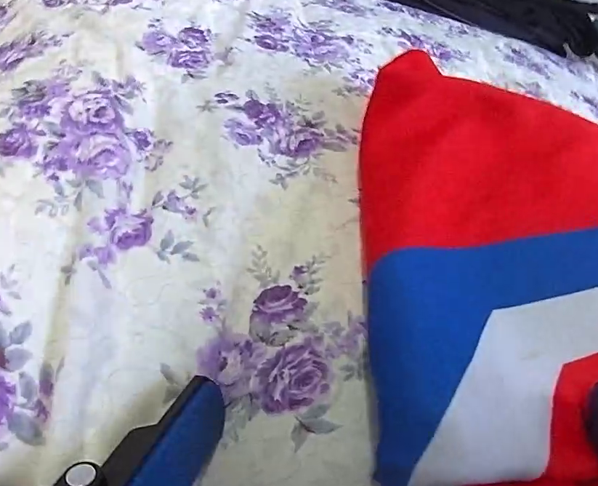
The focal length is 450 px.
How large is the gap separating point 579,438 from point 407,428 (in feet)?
0.139

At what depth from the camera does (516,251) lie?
120mm

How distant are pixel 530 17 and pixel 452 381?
1.333 ft

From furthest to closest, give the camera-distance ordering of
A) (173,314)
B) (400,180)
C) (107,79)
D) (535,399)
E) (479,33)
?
1. (479,33)
2. (107,79)
3. (400,180)
4. (173,314)
5. (535,399)

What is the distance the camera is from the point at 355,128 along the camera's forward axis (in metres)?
0.200

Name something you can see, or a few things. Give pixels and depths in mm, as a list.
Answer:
- bedspread (70, 158): 142 mm
- red pants (570, 289): 111 mm

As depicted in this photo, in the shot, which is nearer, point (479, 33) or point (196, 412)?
point (196, 412)

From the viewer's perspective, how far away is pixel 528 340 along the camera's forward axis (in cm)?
10.1

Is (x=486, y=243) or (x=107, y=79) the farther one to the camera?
(x=107, y=79)

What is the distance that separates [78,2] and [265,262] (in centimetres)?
21.2

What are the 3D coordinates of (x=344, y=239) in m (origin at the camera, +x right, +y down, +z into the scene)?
(0.016, -0.001, 0.155)

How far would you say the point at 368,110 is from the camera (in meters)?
0.183

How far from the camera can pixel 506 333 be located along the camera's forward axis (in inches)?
4.05

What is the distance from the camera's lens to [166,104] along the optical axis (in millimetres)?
179

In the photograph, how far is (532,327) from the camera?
0.343 ft

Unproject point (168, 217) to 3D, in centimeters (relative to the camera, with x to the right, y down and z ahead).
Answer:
(-4.3, -0.9, 14.4)

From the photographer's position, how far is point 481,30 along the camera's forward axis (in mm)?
357

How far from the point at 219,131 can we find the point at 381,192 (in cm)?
7.3
